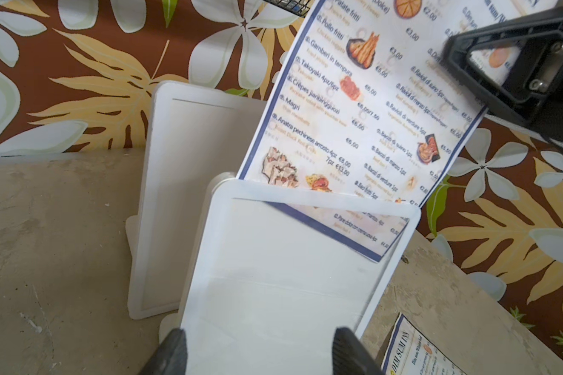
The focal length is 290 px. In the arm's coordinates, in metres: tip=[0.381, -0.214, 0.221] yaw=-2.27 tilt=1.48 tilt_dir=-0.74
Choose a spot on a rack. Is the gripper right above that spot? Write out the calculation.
Rack: pixel (277, 306)
Where the gripper would land: below the picture
Gap right in the picture ≈ 0.039 m
Gap up in the picture ≈ 0.072 m
Picture right, in the arm's axes = (cos(yaw), sin(yaw)) = (cos(-2.27), sin(-2.27)) = (-0.644, -0.765)
Picture up, in the arm's axes = (-sin(yaw), cos(yaw)) = (0.765, -0.644)
Move = gap right * picture right + gap up * picture up = 0.039 * (-0.644, -0.765) + 0.072 * (0.765, -0.644) = (0.030, -0.076) m
Goal = tip + move = (0.381, -0.214) + (0.030, -0.076) = (0.411, -0.290) m
Length of the move = sqrt(0.030^2 + (-0.076)^2) = 0.082 m
Lined up (within 0.02 m)? 0.082 >= 0.02, so no
